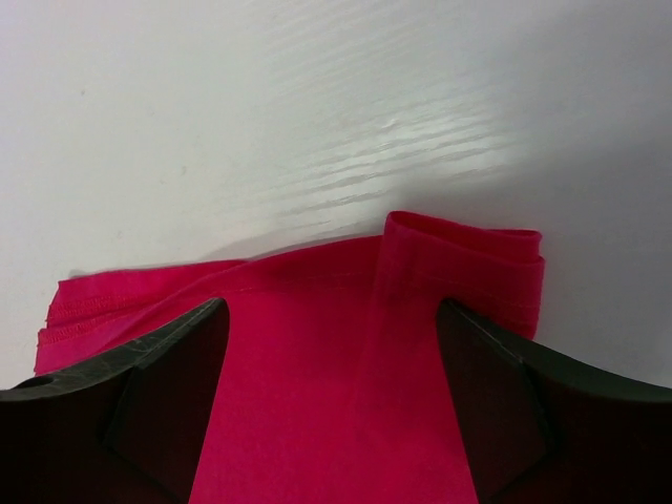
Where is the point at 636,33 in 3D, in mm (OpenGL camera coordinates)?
(80, 57, -108)

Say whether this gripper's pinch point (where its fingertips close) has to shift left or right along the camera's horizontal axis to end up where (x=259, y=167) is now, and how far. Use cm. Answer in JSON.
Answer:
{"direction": "left", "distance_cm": 2.6}

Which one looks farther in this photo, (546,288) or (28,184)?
(28,184)

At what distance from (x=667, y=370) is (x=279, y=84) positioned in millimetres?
158

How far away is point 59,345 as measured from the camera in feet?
0.76

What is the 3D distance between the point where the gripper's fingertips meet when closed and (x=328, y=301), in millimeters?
16

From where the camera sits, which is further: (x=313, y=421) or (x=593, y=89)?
(x=313, y=421)

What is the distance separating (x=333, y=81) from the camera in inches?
5.65

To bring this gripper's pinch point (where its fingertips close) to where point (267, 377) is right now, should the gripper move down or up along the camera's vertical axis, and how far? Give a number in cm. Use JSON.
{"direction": "down", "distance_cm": 3.8}

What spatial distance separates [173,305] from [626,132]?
0.605 ft

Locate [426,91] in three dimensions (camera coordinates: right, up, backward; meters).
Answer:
(0.030, 0.051, -0.132)

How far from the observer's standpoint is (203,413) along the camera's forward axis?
12.1 centimetres

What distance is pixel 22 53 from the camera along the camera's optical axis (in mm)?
201

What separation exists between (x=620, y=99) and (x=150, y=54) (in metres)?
0.17

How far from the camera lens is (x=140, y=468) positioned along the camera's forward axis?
0.275ft

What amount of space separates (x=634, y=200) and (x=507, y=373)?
7.1cm

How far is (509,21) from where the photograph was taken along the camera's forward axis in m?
0.12

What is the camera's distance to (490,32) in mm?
121

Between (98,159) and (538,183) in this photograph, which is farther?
(98,159)

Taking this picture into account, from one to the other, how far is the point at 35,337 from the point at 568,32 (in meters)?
0.32

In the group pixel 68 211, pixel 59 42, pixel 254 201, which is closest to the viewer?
pixel 254 201

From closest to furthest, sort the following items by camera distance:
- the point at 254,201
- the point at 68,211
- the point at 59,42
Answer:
1. the point at 254,201
2. the point at 59,42
3. the point at 68,211

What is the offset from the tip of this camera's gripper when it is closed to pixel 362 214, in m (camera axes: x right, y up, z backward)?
(0.013, 0.032, -0.002)

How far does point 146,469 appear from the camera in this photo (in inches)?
3.39

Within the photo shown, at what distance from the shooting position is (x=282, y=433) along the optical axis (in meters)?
0.19

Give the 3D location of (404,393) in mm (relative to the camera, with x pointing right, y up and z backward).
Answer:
(27, -53, -154)

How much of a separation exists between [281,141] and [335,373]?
0.311 feet
